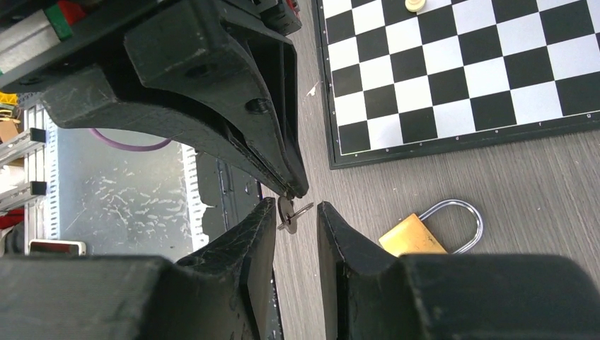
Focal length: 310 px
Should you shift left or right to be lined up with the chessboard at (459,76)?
Right

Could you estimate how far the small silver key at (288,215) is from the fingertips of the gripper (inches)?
Approximately 0.3 inches

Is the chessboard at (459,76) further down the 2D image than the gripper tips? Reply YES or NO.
NO

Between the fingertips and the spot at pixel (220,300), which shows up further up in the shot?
The fingertips

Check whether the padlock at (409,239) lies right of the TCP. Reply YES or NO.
YES

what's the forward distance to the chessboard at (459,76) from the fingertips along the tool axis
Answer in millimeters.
Approximately 196 millimeters

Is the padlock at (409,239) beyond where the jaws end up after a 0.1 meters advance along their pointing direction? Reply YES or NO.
NO

